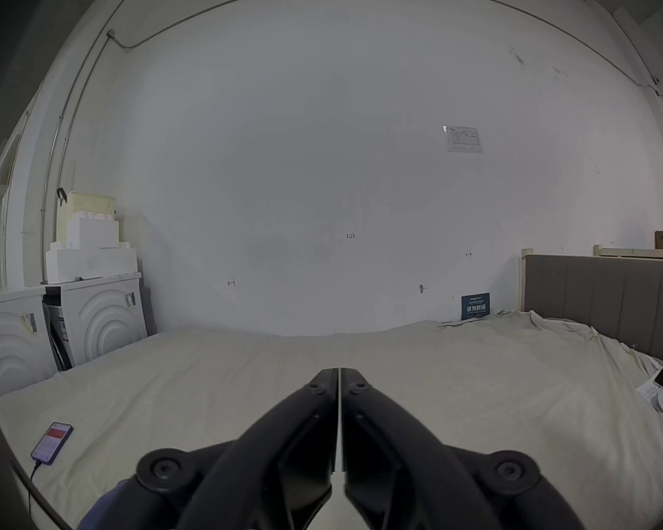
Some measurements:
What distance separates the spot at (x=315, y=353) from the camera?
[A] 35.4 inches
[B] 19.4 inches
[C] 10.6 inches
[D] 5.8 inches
[A] 35.4 inches
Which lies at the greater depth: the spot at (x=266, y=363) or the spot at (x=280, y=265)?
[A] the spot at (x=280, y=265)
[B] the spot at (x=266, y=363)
[A] the spot at (x=280, y=265)
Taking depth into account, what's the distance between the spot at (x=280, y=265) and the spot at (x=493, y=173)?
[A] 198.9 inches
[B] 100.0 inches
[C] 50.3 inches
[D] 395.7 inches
[C] 50.3 inches
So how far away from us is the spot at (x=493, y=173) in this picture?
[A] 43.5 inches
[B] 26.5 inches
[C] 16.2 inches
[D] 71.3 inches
[A] 43.5 inches
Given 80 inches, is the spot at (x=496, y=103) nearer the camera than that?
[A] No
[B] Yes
[B] Yes
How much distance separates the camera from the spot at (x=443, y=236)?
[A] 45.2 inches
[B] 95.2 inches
[A] 45.2 inches
